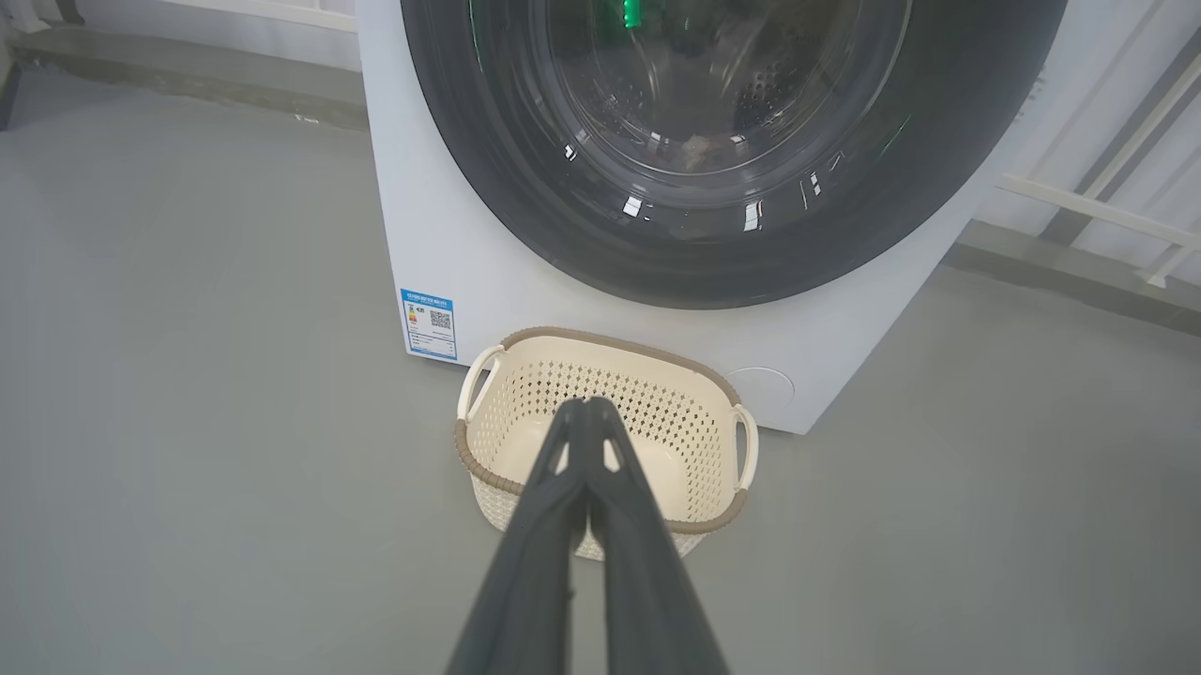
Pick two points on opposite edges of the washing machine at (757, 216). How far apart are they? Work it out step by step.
True size ≈ 56.5 cm
Edge pixels: (384, 216), (970, 216)
Size in pixels = 970 − 384 = 586 px
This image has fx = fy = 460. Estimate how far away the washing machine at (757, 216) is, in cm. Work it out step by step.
Depth = focal length × true size ÷ size in pixels = 460 × 56.5 ÷ 586 = 44.4 cm
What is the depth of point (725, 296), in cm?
44.2
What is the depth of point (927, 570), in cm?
51.8
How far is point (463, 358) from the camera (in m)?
0.60
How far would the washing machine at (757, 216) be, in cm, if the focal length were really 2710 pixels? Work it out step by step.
Depth = focal length × true size ÷ size in pixels = 2710 × 56.5 ÷ 586 = 261.3 cm
